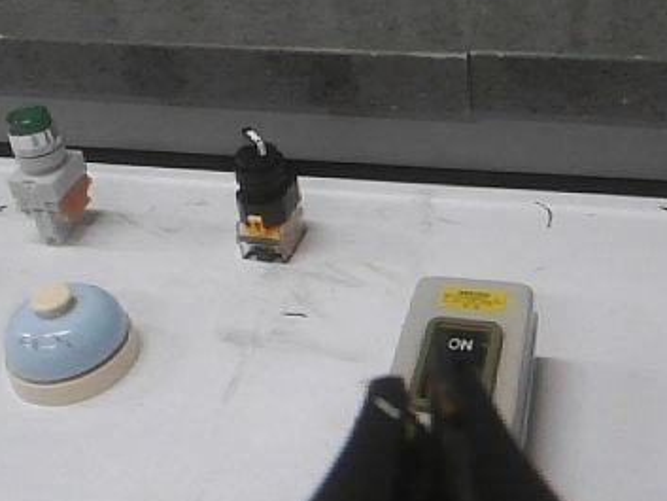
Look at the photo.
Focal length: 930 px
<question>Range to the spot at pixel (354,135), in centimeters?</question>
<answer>58.9 centimeters.</answer>
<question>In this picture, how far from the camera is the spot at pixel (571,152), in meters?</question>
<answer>0.554 meters.</answer>
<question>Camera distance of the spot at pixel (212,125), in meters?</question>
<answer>0.615 meters.</answer>
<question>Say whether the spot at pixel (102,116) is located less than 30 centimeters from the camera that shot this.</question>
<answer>No.</answer>
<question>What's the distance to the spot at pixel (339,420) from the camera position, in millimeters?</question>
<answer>438 millimeters.</answer>
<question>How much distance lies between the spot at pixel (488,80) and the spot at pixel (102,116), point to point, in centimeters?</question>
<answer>26.7 centimeters.</answer>
